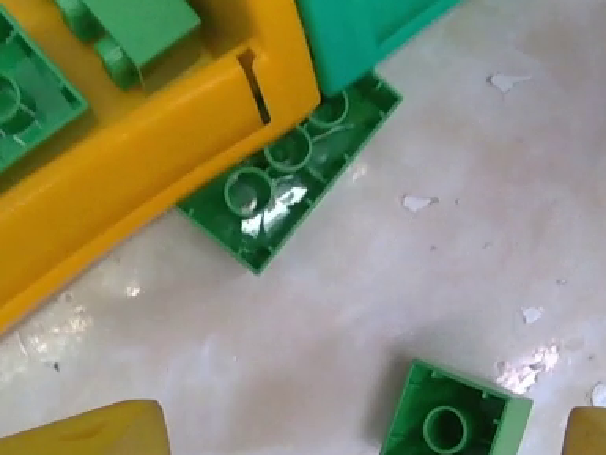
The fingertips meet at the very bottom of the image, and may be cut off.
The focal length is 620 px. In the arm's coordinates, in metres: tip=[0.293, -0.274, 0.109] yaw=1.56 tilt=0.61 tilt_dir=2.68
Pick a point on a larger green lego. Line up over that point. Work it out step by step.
Larger green lego: at (285, 173)
Spot straight below the gripper: (270, 351)
Gap right in the picture ≈ 0.000 m
Gap up in the picture ≈ 0.050 m
Picture right, in the arm's axes = (cos(yaw), sin(yaw)) = (cos(1.56), sin(1.56)) = (0.011, 1.000)
Picture up, in the arm's axes = (-sin(yaw), cos(yaw)) = (-1.000, 0.011)
Move = gap right * picture right + gap up * picture up = 0.000 * (0.011, 1.000) + 0.050 * (-1.000, 0.011) = (-0.050, 0.001) m
Target = tip + move = (0.293, -0.274) + (-0.050, 0.001) = (0.243, -0.273) m
Distance to move = sqrt((-0.050)^2 + 0.001^2) = 0.050 m
Lined up already (within 0.02 m)? 0.050 >= 0.02, so no
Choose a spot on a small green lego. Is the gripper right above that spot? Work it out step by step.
Small green lego: at (454, 432)
Spot straight below the gripper: (270, 351)
Gap right in the picture ≈ 0.052 m
Gap up in the picture ≈ -0.023 m
Picture right, in the arm's axes = (cos(yaw), sin(yaw)) = (cos(1.56), sin(1.56)) = (0.011, 1.000)
Picture up, in the arm's axes = (-sin(yaw), cos(yaw)) = (-1.000, 0.011)
Move = gap right * picture right + gap up * picture up = 0.052 * (0.011, 1.000) + (-0.023) * (-1.000, 0.011) = (0.024, 0.052) m
Target = tip + move = (0.293, -0.274) + (0.024, 0.052) = (0.317, -0.222) m
Distance to move = sqrt(0.024^2 + 0.052^2) = 0.057 m
Lined up (within 0.02 m)? 0.057 >= 0.02, so no
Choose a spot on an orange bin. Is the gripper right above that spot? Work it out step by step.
Orange bin: at (104, 197)
Spot straight below the gripper: (270, 351)
Gap right in the picture ≈ -0.043 m
Gap up in the picture ≈ 0.040 m
Picture right, in the arm's axes = (cos(yaw), sin(yaw)) = (cos(1.56), sin(1.56)) = (0.011, 1.000)
Picture up, in the arm's axes = (-sin(yaw), cos(yaw)) = (-1.000, 0.011)
Move = gap right * picture right + gap up * picture up = -0.043 * (0.011, 1.000) + 0.040 * (-1.000, 0.011) = (-0.040, -0.043) m
Target = tip + move = (0.293, -0.274) + (-0.040, -0.043) = (0.253, -0.317) m
Distance to move = sqrt((-0.040)^2 + (-0.043)^2) = 0.059 m
Lined up (within 0.02 m)? 0.059 >= 0.02, so no
